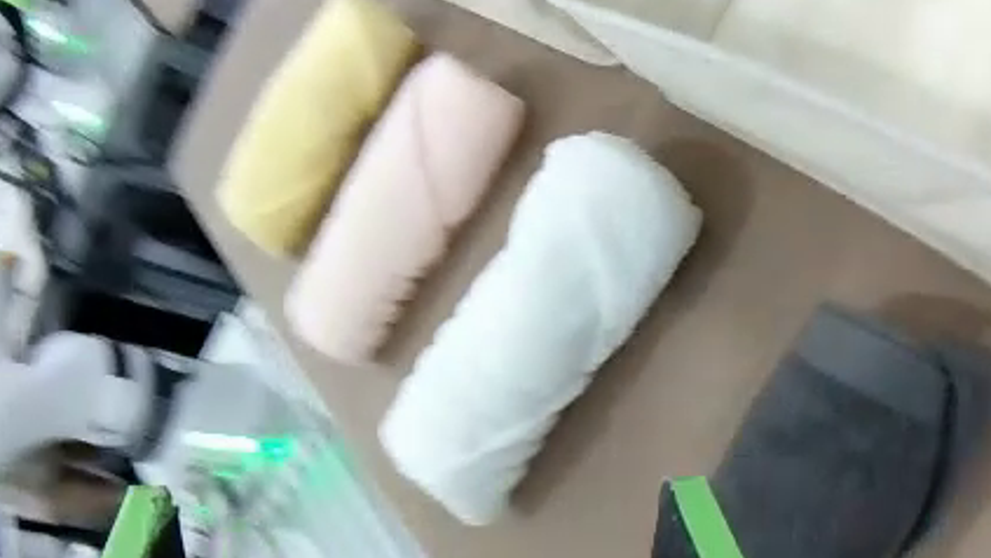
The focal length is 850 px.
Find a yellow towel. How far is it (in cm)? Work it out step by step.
Position in the image: (305, 127)
Opposite edges: (246, 234), (378, 4)
Size in pixels = √((378 − 246)² + (234 − 4)²) = 265 px
Physical size ≈ 21.5 cm
Depth = focal length × physical size / size in pixels = 850 × 21.5 / 265 = 69.0 cm
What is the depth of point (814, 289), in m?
0.381
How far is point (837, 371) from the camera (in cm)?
29.1
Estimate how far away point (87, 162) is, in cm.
180.0
